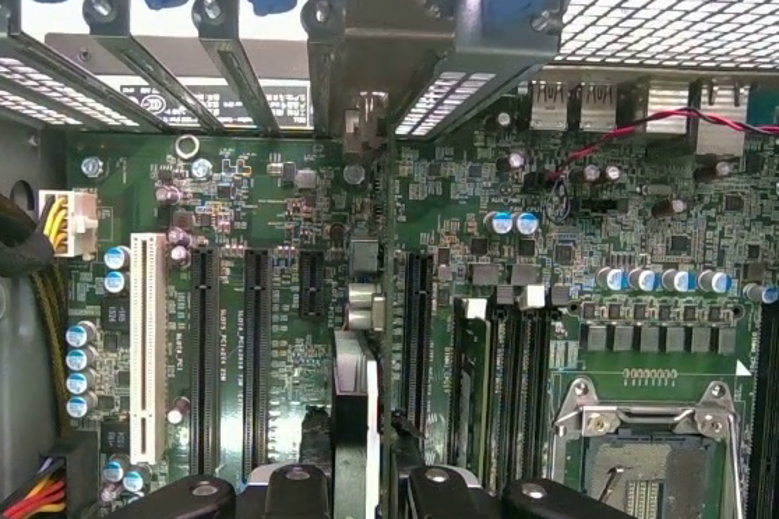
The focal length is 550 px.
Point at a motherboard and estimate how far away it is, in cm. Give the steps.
Location: (557, 325)
Endpoints: (71, 359), (762, 322)
Apparent size = √((762 - 71)² + (359 - 322)²) = 692 px
Actual size ≈ 27.1 cm
Distance from the camera = focal length × actual size / apparent size = 550 × 27.1 / 692 = 21.5 cm
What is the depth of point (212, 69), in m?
0.12
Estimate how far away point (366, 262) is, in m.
0.20
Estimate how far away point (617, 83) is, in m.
0.19
